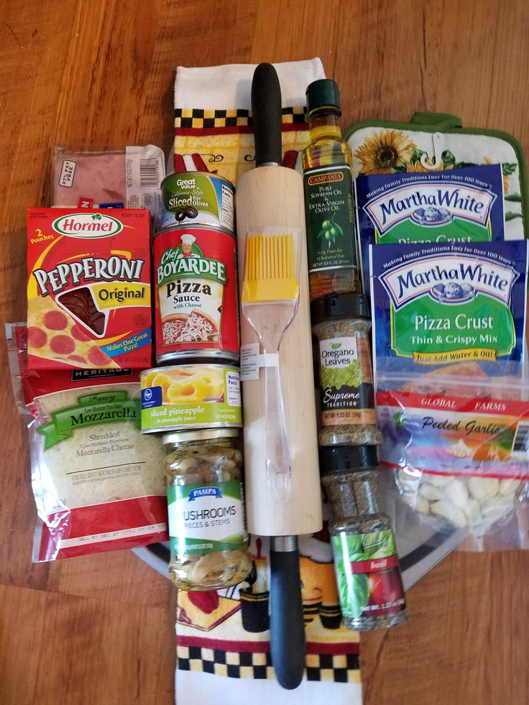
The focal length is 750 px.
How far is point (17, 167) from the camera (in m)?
0.67
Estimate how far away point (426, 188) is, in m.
0.63
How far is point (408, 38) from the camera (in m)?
0.68
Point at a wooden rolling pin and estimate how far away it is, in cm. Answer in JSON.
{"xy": [300, 499], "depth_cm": 56.4}
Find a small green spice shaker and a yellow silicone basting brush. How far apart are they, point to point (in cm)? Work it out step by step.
Small green spice shaker: pixel (361, 540), depth: about 55.5 cm
Yellow silicone basting brush: pixel (271, 328), depth: about 57.8 cm
Offset in the image plane: about 17.2 cm
Depth offset = 57.8 - 55.5 = 2.3 cm
Total distance = sqrt(offset in the image plane^2 + depth offset^2) = sqrt(17.2^2 + 2.3^2) = 17.4 cm
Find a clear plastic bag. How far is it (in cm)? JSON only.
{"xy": [88, 459], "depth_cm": 59.3}
